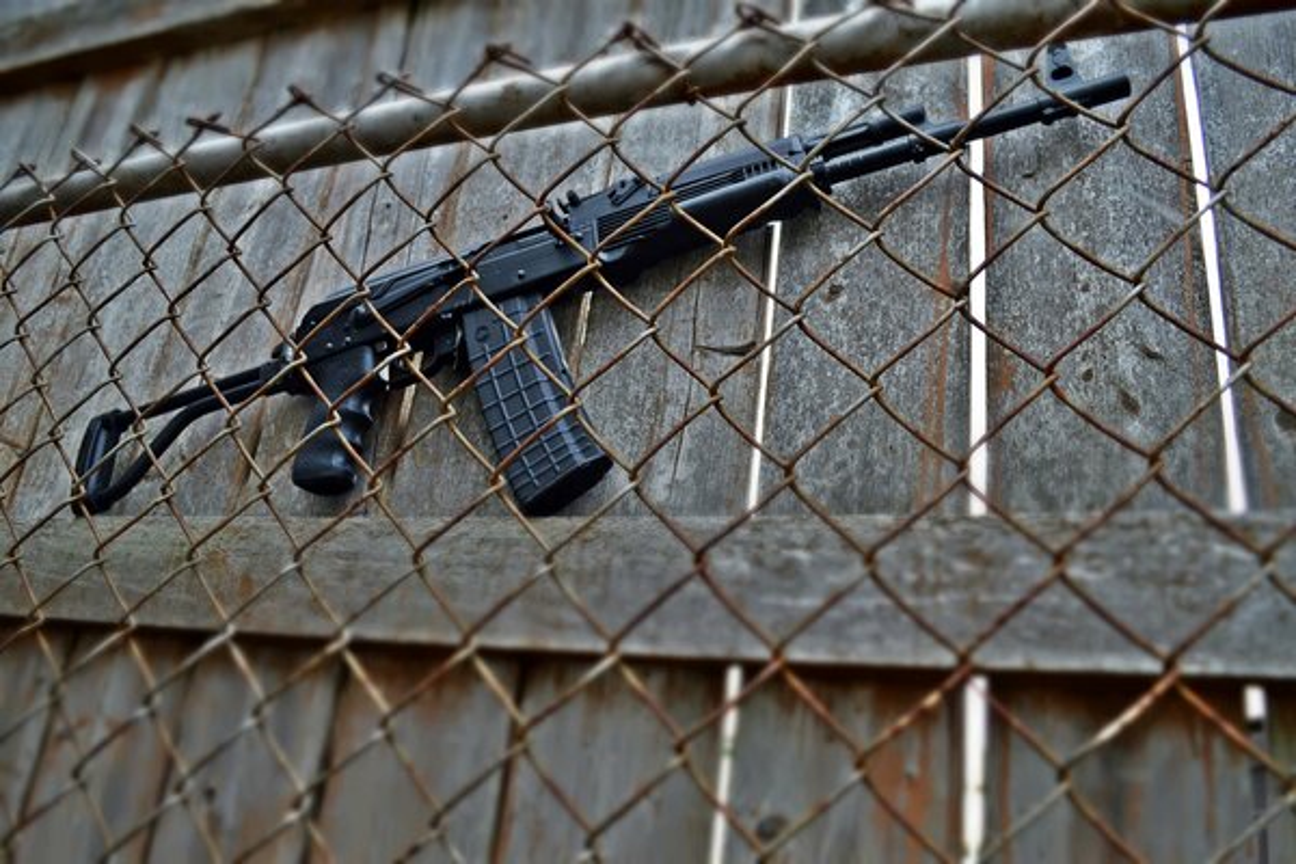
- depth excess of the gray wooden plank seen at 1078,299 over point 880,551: 24 cm.
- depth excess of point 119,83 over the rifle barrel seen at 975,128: 57 cm.
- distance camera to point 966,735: 119 cm.
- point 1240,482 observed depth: 130 cm.
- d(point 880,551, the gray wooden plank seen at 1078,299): 35 cm.
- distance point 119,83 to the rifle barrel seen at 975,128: 101 cm.
